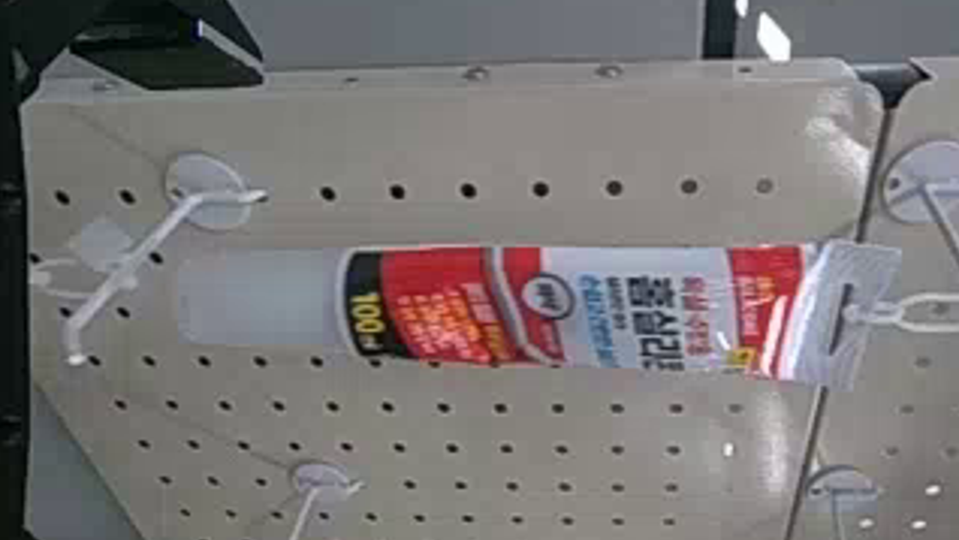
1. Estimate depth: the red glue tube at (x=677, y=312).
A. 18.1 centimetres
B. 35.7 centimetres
A.
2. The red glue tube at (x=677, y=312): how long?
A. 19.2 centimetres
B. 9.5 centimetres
A.
